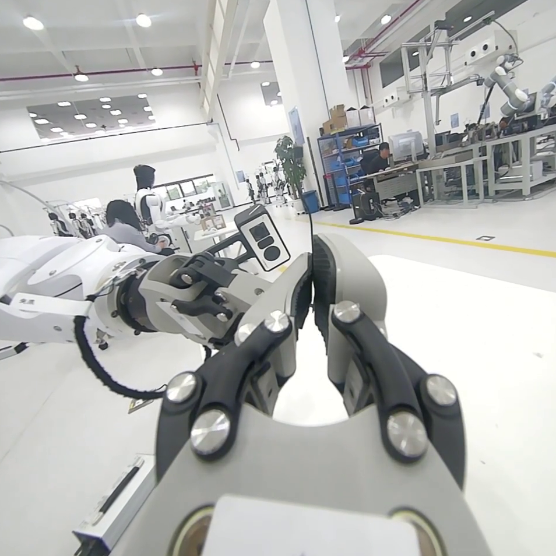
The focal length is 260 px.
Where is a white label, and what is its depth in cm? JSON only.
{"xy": [252, 537], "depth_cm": 4.5}
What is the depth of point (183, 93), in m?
6.391
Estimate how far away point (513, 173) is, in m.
3.265
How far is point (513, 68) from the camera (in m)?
2.859
